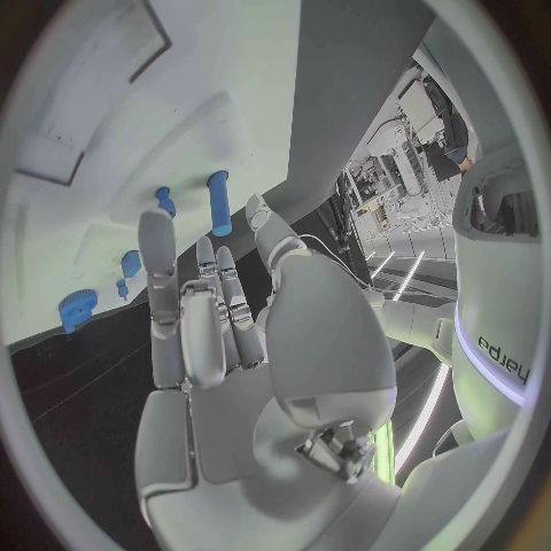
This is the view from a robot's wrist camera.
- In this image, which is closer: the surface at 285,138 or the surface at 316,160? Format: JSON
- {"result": "surface at 285,138"}
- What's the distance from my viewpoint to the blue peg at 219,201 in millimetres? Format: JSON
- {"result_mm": 118}
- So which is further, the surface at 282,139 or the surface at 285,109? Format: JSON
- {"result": "surface at 282,139"}
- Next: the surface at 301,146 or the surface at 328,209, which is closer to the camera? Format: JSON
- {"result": "surface at 301,146"}
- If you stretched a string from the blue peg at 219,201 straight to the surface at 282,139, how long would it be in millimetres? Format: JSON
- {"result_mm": 82}
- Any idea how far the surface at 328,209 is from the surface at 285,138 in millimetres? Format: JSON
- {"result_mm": 614}
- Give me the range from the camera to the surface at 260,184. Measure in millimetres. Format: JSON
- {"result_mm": 191}
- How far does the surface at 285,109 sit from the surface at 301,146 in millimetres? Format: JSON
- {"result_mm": 69}
